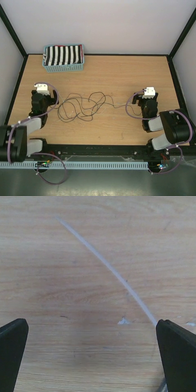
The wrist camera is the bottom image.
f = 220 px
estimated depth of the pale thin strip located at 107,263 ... 9.5 inches
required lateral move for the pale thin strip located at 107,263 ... Right
